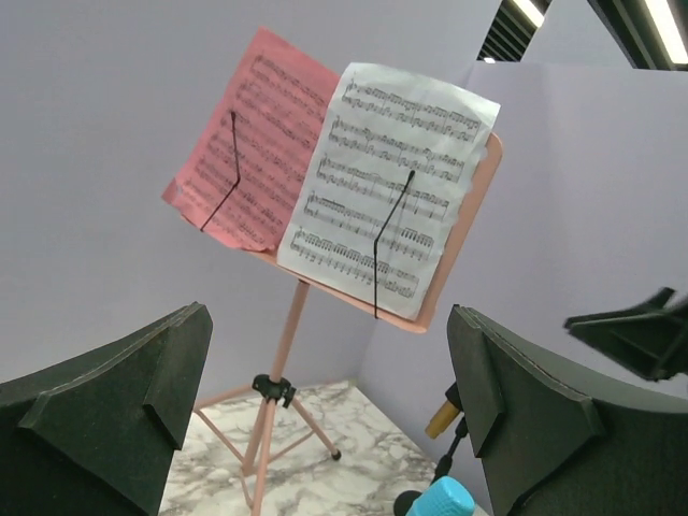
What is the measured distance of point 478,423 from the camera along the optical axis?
0.394 feet

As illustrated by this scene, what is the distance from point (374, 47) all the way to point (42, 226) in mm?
685

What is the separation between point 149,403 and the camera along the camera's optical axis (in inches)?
4.12

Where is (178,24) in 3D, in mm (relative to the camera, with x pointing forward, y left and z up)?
(643, 260, 369)

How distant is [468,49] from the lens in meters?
1.013

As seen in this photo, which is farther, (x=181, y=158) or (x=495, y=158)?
(x=181, y=158)

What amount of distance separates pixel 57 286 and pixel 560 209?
0.945 metres

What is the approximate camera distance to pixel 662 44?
10.713 ft

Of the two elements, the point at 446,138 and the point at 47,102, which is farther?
the point at 47,102

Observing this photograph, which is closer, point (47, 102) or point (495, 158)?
point (495, 158)

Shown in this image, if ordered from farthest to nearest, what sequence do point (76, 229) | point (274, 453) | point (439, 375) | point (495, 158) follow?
point (439, 375), point (274, 453), point (76, 229), point (495, 158)

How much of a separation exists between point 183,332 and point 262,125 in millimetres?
521

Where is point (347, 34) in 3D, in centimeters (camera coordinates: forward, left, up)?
(81.2, 0.0, 44.3)

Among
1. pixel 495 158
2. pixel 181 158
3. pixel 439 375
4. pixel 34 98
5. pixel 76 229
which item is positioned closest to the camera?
pixel 495 158

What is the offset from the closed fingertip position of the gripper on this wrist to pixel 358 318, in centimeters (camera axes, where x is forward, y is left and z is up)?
(103.1, -3.7, -13.6)

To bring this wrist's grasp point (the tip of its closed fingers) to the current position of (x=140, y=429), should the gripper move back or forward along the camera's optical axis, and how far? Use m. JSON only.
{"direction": "back", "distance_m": 0.049}

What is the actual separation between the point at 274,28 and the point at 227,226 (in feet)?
1.228

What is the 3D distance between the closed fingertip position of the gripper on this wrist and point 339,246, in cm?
41.7

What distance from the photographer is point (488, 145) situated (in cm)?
50.6

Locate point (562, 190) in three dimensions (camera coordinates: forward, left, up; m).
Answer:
(0.864, -0.444, 0.149)

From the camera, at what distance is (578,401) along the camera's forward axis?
0.226 ft

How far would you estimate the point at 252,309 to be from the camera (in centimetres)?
94.0

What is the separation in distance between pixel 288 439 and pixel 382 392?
360 mm

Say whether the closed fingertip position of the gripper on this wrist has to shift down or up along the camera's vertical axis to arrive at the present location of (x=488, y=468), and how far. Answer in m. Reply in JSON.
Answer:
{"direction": "down", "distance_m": 0.036}

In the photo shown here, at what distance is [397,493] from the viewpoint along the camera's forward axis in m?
0.878

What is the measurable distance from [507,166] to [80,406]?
1.003 metres

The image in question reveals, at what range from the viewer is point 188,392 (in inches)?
5.11
